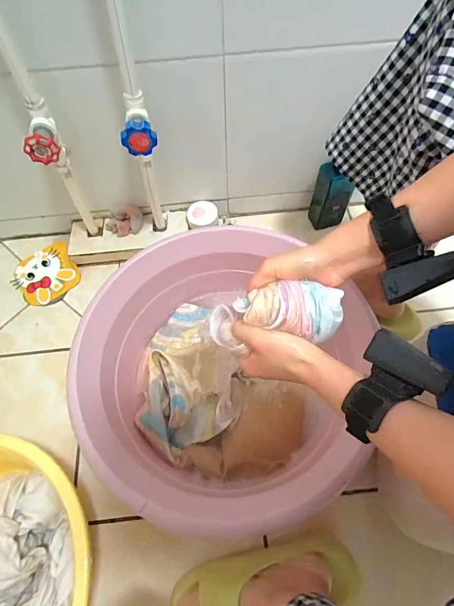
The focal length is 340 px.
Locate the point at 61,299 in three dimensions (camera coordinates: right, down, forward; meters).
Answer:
(-0.368, -0.008, 0.759)

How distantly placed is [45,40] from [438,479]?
70.2cm

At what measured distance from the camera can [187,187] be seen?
780mm

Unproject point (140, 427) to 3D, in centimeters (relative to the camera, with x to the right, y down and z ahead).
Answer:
(-13.9, 20.0, 55.0)

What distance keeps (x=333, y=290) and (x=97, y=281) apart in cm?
57.2

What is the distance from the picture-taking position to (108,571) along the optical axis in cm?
50.1

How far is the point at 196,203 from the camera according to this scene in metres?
0.79

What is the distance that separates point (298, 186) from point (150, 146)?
0.39 meters

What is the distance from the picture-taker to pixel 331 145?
547mm

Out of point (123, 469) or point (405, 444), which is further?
point (123, 469)

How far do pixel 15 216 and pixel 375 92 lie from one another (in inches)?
30.94

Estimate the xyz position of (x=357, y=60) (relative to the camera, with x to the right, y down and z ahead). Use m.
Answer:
(0.208, -0.386, 0.544)

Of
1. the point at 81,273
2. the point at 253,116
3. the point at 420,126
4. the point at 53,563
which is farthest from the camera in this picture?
the point at 81,273

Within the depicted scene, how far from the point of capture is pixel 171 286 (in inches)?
25.50

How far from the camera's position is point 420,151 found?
1.312ft

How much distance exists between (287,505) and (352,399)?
0.631 ft

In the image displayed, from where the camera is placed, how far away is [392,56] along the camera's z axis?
42.4 centimetres

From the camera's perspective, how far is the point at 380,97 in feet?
1.50

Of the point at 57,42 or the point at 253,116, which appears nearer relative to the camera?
the point at 57,42

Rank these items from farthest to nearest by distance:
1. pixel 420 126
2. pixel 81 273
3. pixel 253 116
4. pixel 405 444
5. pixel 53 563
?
pixel 81 273 → pixel 253 116 → pixel 53 563 → pixel 420 126 → pixel 405 444

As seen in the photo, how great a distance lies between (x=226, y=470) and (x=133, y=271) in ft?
1.18

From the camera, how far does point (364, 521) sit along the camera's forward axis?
59.5cm

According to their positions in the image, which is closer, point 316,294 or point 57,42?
point 316,294
